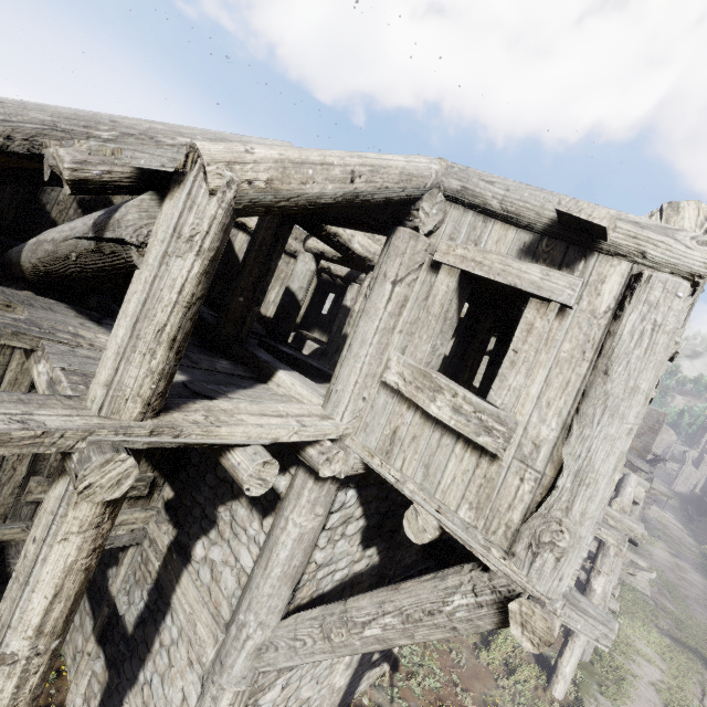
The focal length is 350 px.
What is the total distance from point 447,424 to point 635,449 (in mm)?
52990

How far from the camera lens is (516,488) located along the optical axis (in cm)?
278

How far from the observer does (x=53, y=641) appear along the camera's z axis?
232 centimetres

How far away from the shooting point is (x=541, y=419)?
2764 mm

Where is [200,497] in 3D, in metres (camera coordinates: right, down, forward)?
(-2.12, 2.00, 4.91)

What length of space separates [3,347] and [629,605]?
870 inches

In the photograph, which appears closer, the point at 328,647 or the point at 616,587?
the point at 328,647

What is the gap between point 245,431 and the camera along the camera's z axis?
107 inches

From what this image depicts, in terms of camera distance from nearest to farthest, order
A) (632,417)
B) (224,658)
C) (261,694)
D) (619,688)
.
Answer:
(632,417)
(224,658)
(261,694)
(619,688)

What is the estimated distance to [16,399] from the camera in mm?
1982

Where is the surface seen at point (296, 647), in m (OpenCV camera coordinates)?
(-0.58, 2.98, 3.58)

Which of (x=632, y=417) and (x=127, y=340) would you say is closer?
(x=127, y=340)

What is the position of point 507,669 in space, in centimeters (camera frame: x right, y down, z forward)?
(404, 830, 927)

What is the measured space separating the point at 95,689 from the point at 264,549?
4455 millimetres

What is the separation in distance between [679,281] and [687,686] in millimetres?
16602

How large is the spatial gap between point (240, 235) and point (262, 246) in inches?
202

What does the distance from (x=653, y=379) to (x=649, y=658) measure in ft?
52.0

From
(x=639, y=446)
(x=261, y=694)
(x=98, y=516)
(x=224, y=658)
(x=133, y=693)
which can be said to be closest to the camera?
(x=98, y=516)

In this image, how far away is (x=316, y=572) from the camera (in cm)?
441

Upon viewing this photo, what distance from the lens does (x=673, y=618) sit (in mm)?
15594

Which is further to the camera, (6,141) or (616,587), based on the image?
(616,587)

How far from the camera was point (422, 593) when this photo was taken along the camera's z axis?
2984 millimetres

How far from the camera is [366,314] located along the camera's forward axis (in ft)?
12.1
